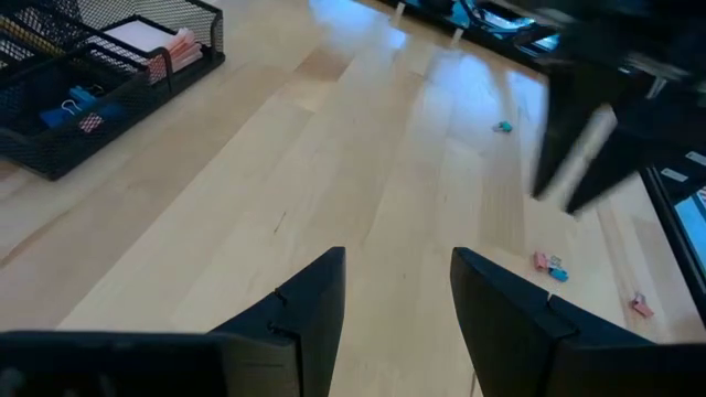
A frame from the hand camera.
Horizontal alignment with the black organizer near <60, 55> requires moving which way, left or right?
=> left
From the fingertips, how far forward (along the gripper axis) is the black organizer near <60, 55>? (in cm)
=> 18.2 cm
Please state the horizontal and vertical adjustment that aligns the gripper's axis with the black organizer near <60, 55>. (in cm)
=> left 22.8 cm, up 6.8 cm
